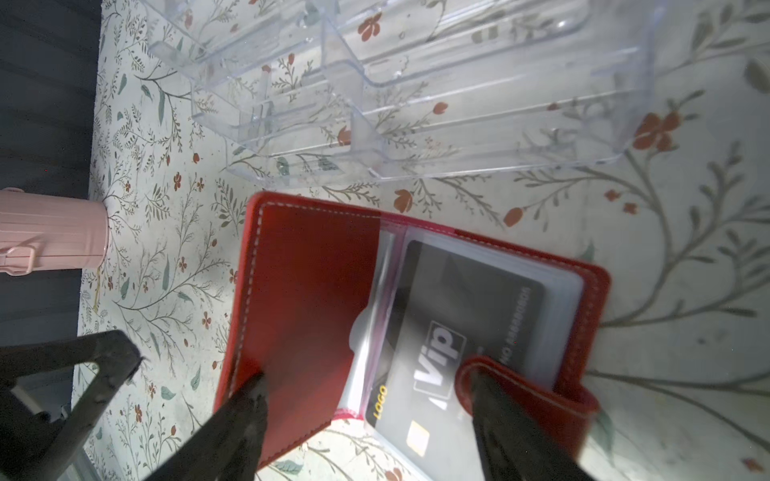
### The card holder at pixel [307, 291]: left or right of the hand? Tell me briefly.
Left!

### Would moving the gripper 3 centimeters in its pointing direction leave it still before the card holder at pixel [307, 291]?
Nope

